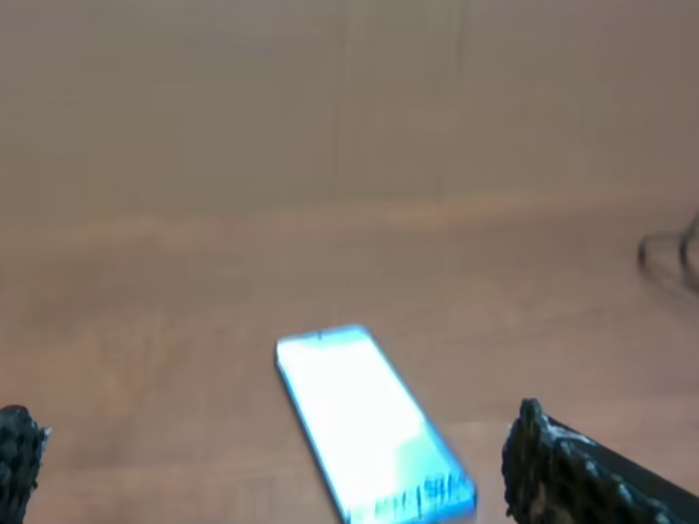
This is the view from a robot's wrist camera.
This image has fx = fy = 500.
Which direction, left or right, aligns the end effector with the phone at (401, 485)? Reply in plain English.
The lateral correction needed for the phone at (401, 485) is to the right.
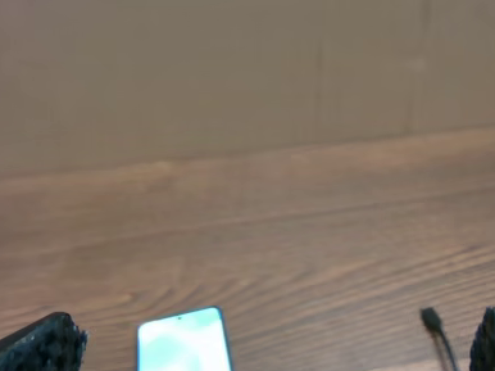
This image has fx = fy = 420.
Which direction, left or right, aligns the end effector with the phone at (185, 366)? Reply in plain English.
The lateral correction needed for the phone at (185, 366) is to the left.
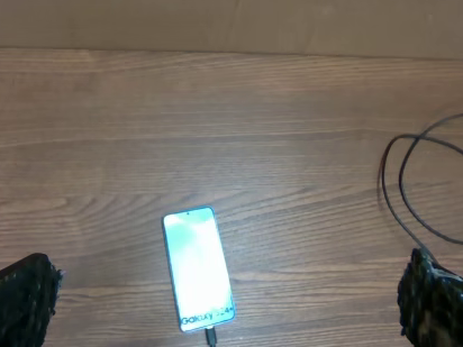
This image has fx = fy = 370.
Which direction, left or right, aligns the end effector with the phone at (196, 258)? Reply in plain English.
The lateral correction needed for the phone at (196, 258) is to the left.
